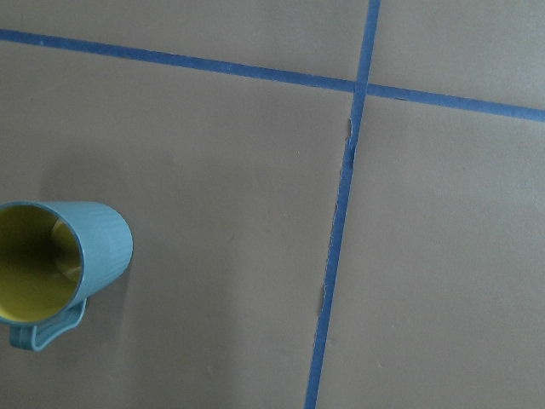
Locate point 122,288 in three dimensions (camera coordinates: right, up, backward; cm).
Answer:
(-13.6, -7.7, -35.5)

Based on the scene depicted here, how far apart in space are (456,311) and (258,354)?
182 mm

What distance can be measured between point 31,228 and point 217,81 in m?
0.198

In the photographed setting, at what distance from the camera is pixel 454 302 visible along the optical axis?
1.157ft

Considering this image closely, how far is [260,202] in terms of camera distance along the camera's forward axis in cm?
35.2

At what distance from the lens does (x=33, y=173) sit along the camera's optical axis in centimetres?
35.3

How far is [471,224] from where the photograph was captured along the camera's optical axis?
0.351 m

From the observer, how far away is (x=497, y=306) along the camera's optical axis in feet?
1.157

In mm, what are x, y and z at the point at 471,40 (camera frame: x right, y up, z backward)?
(174, 144, -346)

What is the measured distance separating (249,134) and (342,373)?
23.1cm

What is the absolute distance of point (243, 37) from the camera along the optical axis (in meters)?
0.349

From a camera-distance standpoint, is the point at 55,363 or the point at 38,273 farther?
the point at 55,363

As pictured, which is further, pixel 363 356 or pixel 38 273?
pixel 363 356

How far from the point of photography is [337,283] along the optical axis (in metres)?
0.353

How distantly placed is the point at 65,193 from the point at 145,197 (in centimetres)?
7.2

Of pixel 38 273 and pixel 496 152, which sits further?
pixel 496 152

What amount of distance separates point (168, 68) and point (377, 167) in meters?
0.206

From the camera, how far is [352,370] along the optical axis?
0.354 meters

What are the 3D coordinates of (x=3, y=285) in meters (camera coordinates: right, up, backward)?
(-0.198, -0.060, -0.288)

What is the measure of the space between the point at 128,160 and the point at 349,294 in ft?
0.759

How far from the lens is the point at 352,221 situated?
1.153 feet
